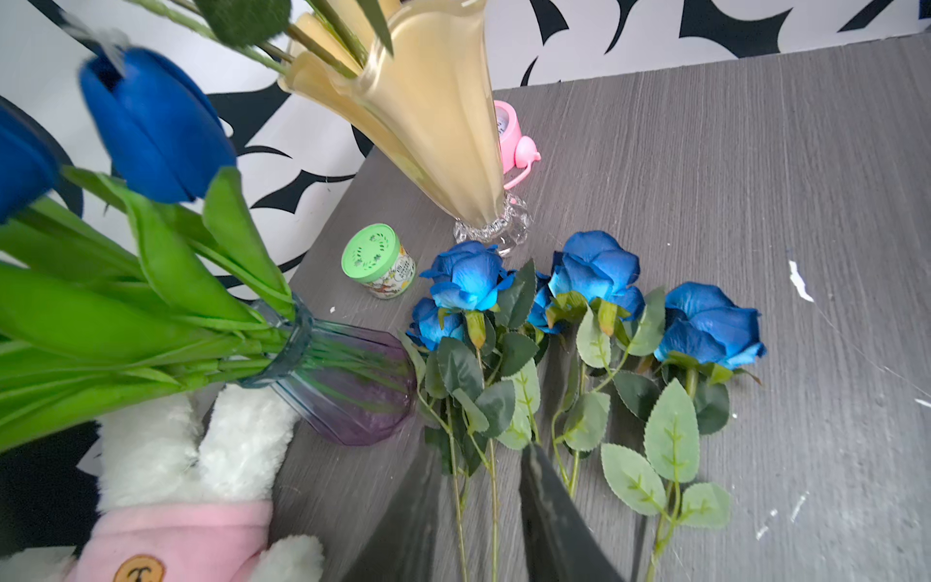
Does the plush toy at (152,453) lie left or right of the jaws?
Left.
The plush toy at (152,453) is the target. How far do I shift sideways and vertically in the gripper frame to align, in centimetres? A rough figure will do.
26 centimetres to the left, then 15 centimetres down.
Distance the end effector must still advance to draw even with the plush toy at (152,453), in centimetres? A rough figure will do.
11 centimetres.
